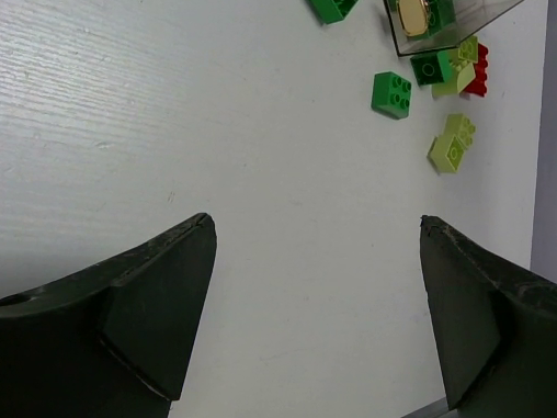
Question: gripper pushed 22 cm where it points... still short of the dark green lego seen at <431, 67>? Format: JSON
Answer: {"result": true}

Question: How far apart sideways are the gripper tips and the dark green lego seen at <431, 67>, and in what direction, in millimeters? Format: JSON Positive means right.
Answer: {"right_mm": 105}

